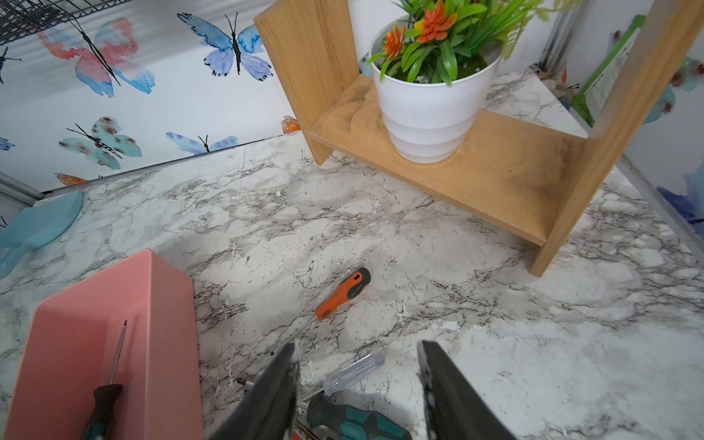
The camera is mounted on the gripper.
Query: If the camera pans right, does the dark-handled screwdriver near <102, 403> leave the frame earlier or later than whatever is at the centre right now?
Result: earlier
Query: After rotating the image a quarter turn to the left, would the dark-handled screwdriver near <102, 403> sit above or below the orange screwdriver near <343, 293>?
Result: below
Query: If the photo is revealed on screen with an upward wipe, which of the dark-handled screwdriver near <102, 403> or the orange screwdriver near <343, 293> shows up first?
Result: the dark-handled screwdriver
